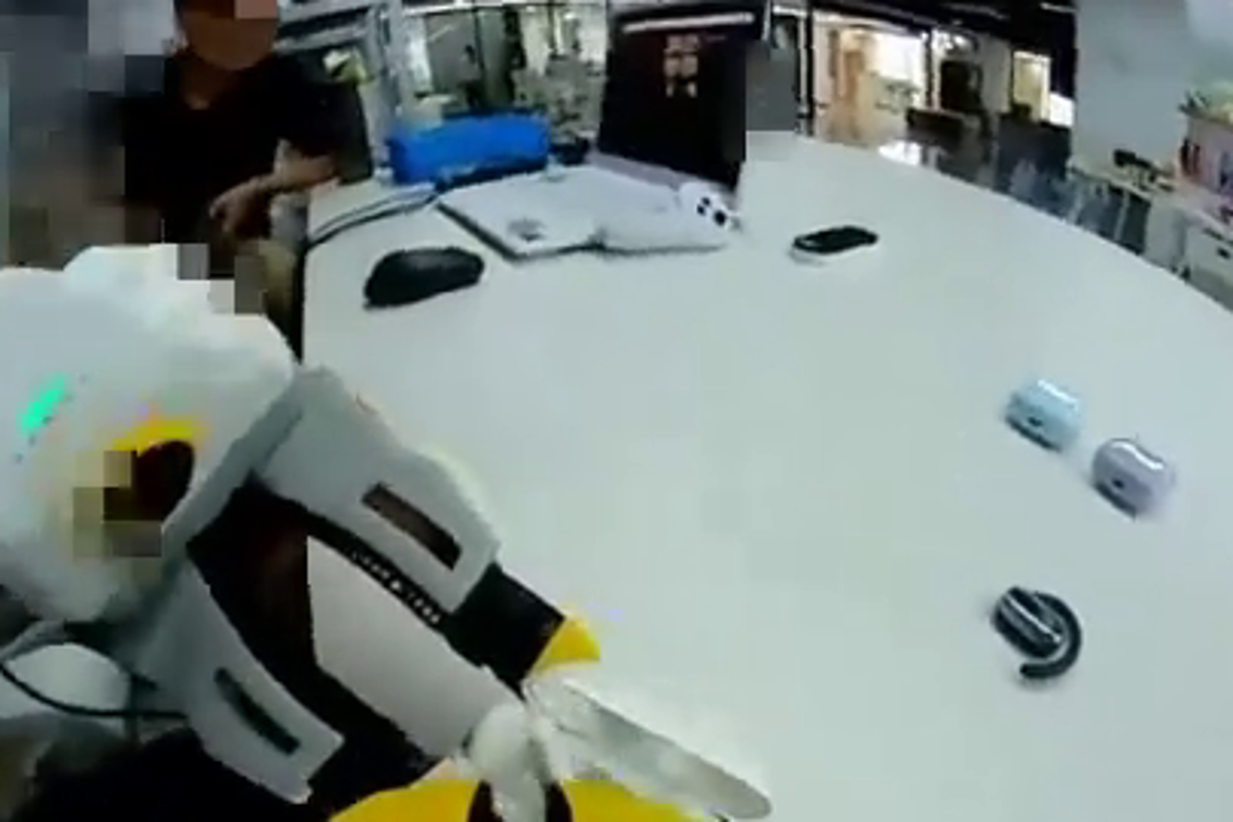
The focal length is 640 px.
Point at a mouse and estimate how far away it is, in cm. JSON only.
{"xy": [418, 272], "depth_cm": 49.5}
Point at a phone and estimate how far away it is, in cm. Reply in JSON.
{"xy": [844, 238], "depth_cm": 53.0}
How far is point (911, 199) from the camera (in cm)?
75.6
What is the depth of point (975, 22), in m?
3.290
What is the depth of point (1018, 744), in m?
0.156
